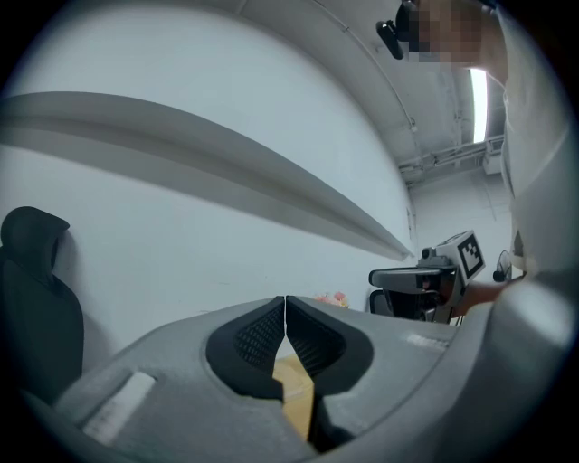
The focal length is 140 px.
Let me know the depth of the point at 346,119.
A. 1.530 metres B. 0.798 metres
B. 0.798 metres
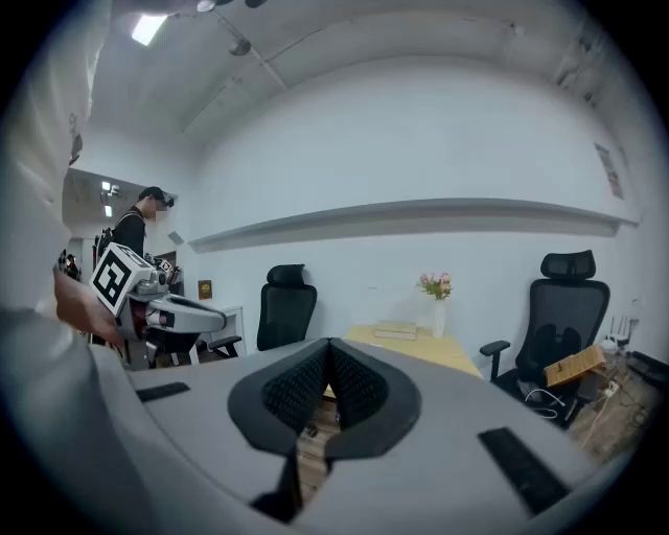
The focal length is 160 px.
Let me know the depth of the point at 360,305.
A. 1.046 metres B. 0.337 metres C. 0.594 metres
A. 1.046 metres
